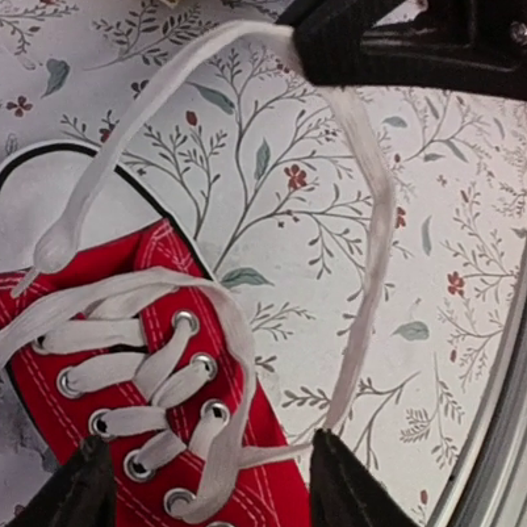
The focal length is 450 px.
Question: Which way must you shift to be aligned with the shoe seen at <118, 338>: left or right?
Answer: Left.

